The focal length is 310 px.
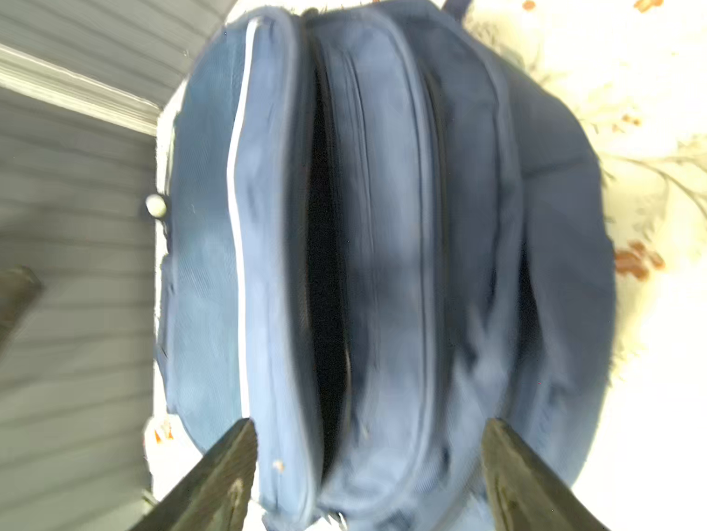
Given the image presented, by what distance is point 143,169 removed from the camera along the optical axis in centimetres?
74.0

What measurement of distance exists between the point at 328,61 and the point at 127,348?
0.721m

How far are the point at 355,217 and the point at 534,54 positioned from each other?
167mm

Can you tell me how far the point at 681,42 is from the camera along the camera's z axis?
0.460 feet

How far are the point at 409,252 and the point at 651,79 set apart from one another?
0.521ft

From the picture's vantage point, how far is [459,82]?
0.123 meters

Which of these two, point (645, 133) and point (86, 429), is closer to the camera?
point (645, 133)

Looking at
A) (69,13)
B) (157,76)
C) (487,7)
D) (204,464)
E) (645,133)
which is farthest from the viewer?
(157,76)

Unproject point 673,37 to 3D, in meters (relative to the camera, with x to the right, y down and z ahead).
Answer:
(0.158, -0.105, 0.142)

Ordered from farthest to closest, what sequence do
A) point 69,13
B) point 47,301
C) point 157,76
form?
point 157,76
point 47,301
point 69,13

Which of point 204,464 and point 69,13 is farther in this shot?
point 69,13

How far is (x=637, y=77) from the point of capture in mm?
151

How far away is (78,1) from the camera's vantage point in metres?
0.502

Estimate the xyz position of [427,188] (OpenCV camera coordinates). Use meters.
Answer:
(0.027, -0.026, 0.110)

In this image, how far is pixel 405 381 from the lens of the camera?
121 mm

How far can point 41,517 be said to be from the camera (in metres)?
0.540

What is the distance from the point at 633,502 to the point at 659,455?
0.085ft

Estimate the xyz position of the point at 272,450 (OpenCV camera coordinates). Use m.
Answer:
(-0.033, 0.072, 0.137)

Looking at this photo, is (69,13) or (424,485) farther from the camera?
(69,13)

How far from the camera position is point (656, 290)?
14.4 centimetres

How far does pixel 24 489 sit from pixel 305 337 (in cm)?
70.7

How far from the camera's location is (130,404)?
25.34 inches

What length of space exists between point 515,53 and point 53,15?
708mm
